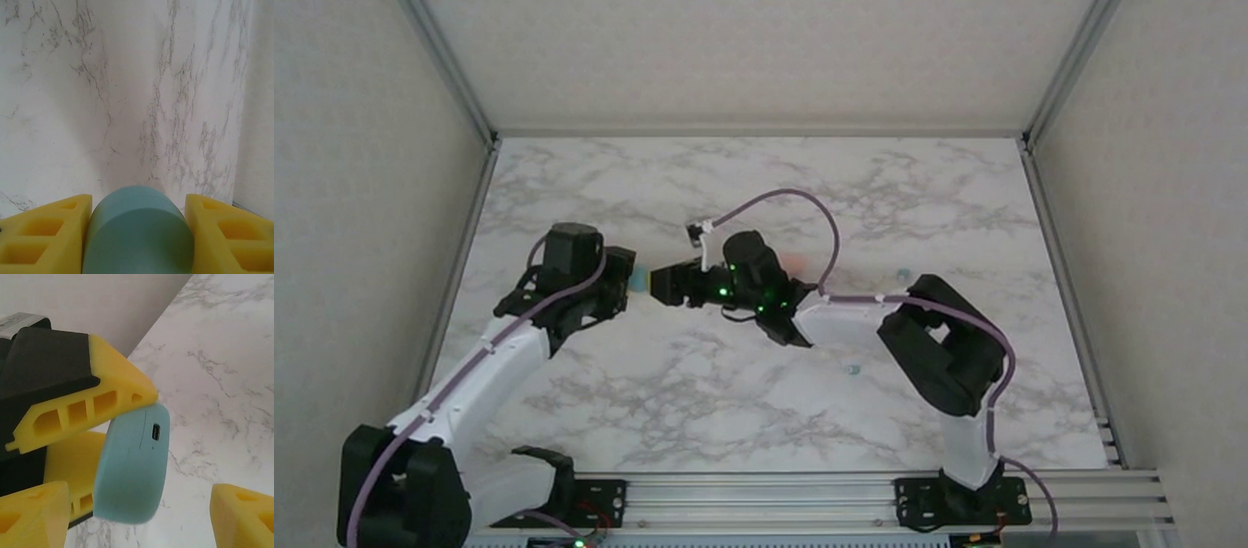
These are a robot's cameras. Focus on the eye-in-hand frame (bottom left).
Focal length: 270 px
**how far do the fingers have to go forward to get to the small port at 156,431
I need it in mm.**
28 mm

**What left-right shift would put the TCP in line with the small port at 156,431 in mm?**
Right: 7 mm

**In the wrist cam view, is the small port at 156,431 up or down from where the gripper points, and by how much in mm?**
Up: 7 mm

